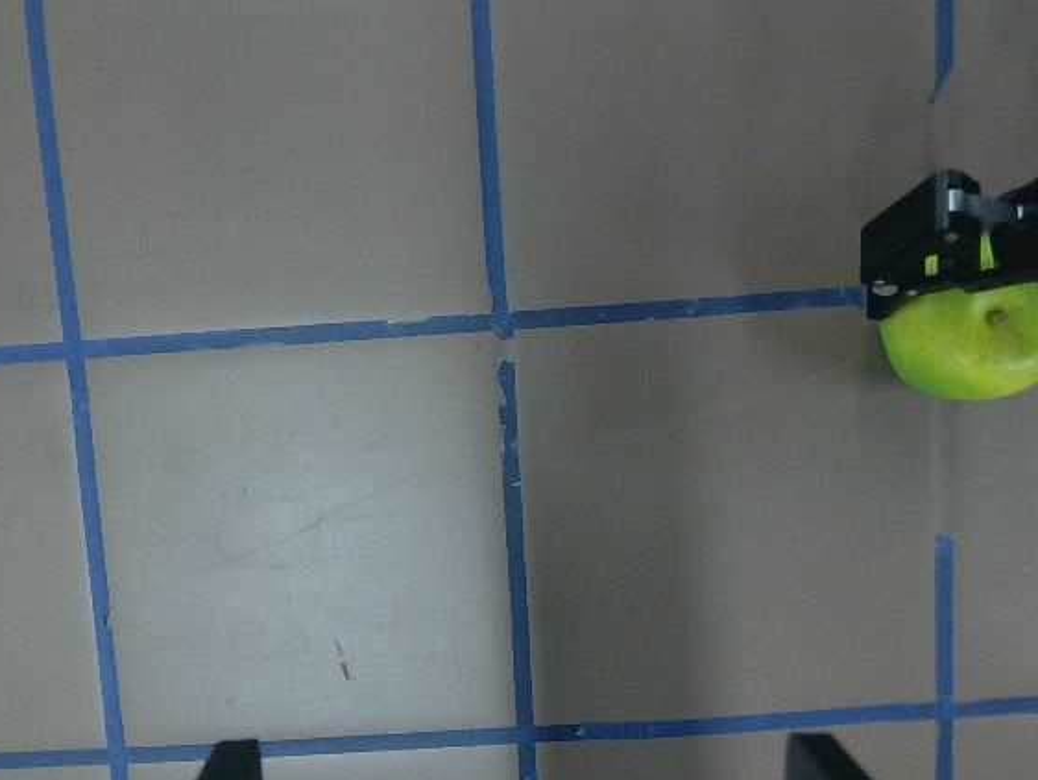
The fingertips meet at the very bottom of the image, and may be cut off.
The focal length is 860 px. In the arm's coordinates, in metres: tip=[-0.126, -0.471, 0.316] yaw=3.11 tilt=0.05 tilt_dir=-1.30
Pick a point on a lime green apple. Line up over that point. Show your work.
Lime green apple: at (957, 346)
Where the gripper would land: (487, 511)
Error right in the picture ≈ 0.221 m
Error up in the picture ≈ 0.083 m
Picture right, in the arm's axes = (cos(yaw), sin(yaw)) = (cos(3.11), sin(3.11)) = (-1.000, 0.032)
Picture up, in the arm's axes = (-sin(yaw), cos(yaw)) = (-0.032, -1.000)
Move = error right · picture right + error up · picture up = 0.221 · (-1.000, 0.032) + 0.083 · (-0.032, -1.000) = (-0.224, -0.076) m
New position = tip + move = (-0.126, -0.471) + (-0.224, -0.076) = (-0.350, -0.547) m
Length of the move = √((-0.224)² + (-0.076)²) = 0.237 m
Lined up to begin with (within 0.02 m)? 0.237 ≥ 0.02, so no
